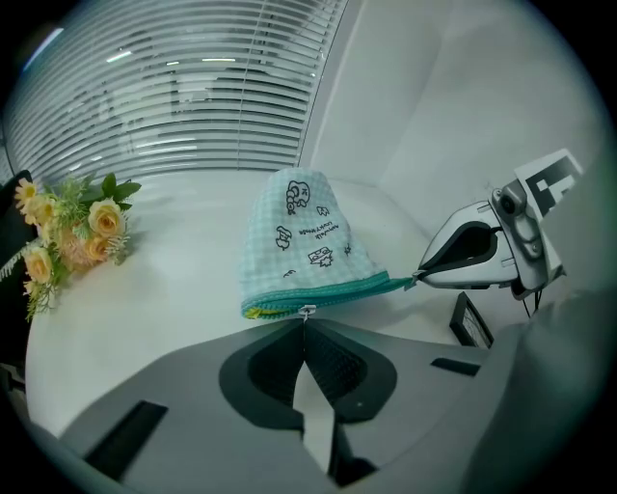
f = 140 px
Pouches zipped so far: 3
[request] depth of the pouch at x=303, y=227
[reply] 15.9 cm
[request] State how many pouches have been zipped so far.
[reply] 3 pouches have been zipped so far.
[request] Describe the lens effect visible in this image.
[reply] Fisheye distortion with dark corners
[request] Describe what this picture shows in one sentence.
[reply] Two grippers hold a light teal checkered zip pouch over a white table, with artificial-looking yellow and peach flowers on the left and window blinds behind.
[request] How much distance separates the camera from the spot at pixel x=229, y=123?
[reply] 25.3 cm
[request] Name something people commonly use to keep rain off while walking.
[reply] An umbrella
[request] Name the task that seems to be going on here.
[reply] Working a pouch's zipper
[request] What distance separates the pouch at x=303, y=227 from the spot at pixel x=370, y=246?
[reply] 13.2 cm
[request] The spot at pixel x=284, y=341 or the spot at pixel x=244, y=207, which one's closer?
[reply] The spot at pixel x=284, y=341
